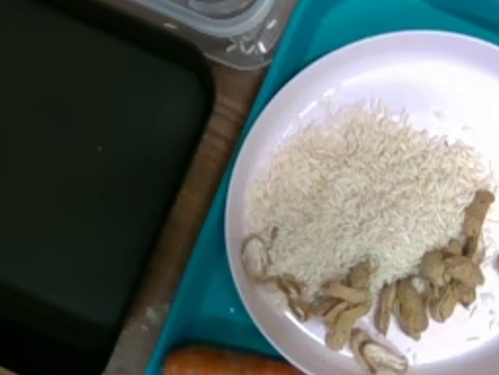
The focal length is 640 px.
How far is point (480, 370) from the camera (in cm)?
33.7
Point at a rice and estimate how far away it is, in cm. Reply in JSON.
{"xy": [369, 182], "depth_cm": 32.5}
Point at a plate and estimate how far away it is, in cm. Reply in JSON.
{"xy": [464, 88], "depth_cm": 31.2}
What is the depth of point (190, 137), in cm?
33.5
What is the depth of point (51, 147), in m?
0.341
